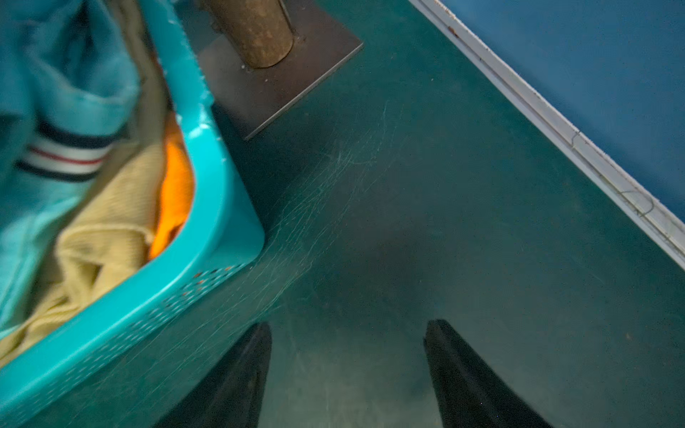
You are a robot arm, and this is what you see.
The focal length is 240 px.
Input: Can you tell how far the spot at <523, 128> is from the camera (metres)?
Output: about 0.189 metres
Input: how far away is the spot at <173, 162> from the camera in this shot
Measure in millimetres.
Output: about 113 millimetres
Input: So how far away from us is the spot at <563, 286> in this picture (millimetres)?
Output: about 150 millimetres
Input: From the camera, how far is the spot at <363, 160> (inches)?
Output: about 8.0 inches
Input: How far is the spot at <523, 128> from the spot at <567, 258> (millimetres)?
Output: about 96 millimetres
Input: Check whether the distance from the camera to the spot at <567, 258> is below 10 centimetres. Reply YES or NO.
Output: NO
